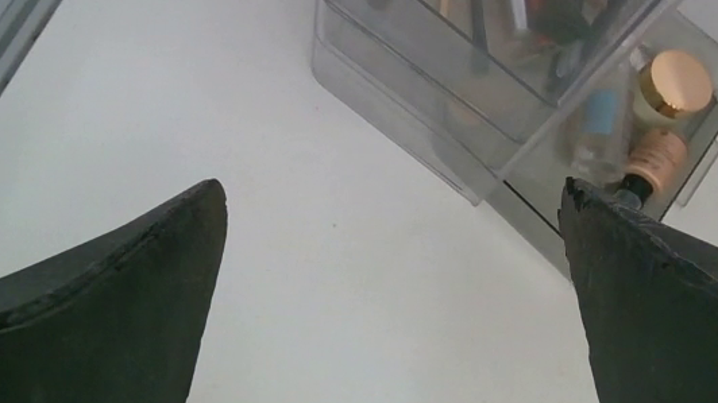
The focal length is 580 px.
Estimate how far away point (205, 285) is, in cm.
13.2
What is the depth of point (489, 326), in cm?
40.8
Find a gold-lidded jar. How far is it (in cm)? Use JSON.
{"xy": [675, 84], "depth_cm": 46.3}
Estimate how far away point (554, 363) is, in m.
0.405
